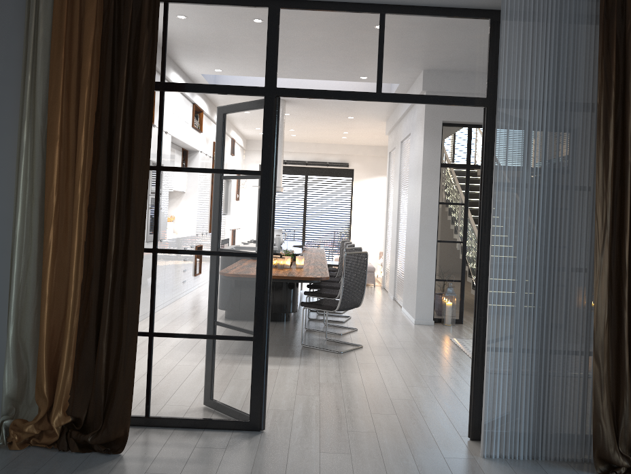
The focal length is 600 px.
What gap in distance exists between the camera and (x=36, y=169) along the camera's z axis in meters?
3.48

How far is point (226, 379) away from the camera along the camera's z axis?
3813 millimetres

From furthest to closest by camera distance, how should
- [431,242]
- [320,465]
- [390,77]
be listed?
[431,242]
[390,77]
[320,465]

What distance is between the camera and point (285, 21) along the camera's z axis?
147 inches

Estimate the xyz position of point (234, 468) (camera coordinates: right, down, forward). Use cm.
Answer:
(-43, 123, 325)

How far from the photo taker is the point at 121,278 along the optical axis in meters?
3.46

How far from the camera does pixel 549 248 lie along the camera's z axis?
11.6ft

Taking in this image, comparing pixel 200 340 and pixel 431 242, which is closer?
pixel 200 340

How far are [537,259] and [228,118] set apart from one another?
6.73ft

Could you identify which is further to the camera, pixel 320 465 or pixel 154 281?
pixel 154 281

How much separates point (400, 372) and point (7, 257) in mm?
3345

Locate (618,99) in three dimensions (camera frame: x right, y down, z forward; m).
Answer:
(1.75, -0.79, 3.42)

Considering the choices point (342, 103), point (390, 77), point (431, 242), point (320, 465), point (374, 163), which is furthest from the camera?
point (374, 163)

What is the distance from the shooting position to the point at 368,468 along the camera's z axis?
3327 mm

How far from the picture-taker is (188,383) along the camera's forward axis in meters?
3.82

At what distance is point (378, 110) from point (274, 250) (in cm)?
434

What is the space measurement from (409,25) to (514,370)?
7.18 ft

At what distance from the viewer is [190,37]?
3742 mm

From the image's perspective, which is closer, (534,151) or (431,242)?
(534,151)

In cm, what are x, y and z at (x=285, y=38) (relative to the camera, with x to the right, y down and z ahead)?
(-19, -124, 374)

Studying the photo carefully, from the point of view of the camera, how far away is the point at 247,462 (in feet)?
11.0

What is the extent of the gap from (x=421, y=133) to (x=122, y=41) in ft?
17.4

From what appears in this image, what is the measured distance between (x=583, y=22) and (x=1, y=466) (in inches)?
159
